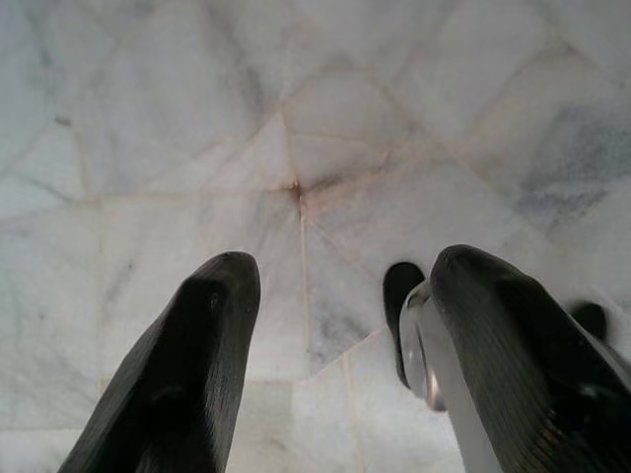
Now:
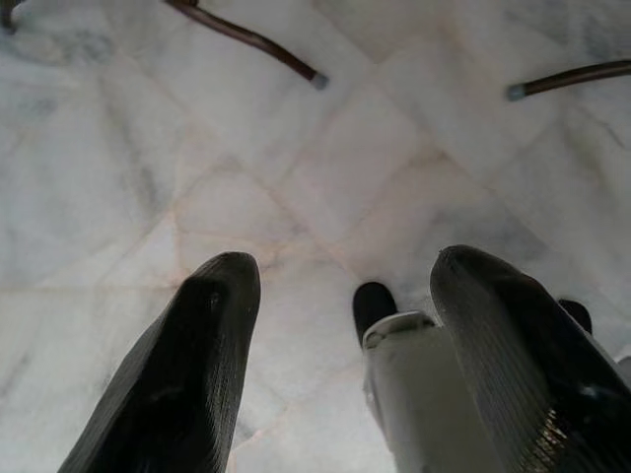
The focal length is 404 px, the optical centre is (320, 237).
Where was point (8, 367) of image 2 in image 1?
[115, 269]
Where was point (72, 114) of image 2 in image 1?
[168, 17]
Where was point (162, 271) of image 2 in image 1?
[270, 173]
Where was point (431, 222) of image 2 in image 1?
[556, 119]
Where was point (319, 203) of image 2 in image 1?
[437, 101]
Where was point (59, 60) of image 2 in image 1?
out of view
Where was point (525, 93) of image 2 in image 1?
out of view
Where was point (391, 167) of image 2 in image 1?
[514, 63]
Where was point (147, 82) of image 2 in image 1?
out of view
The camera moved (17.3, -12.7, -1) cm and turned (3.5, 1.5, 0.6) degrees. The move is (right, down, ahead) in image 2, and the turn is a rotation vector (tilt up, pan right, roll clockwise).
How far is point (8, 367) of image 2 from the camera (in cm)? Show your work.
Same point in image 1: (115, 269)
Lens distortion: small
With the camera's turn undone = (115, 269) rotated by (-3.5, -1.5, -0.6) degrees = (101, 297)
Parallax in x = 101 - 8 = 93 px
Pixels from centre = 101 - 320 = -219 px
Depth = (focal length * move right - pixels from centre * move ahead) / parallax = (404 * 17.3 - (-219) * (-1)) / 93 = (6989.2 - 219) / 93 = 6770.2 / 93 = 72.8 cm
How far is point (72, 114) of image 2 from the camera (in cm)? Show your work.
Same point in image 1: (168, 17)
Lens distortion: small
With the camera's turn undone = (168, 17) rotated by (-3.5, -1.5, -0.6) degrees = (159, 48)
Parallax in x = 159 - 72 = 87 px
Pixels from centre = 159 - 320 = -161 px
Depth = (focal length * move right - pixels from centre * move ahead) / parallax = (404 * 17.3 - (-161) * (-1)) / 87 = (6989.2 - 161) / 87 = 6828.2 / 87 = 78.5 cm
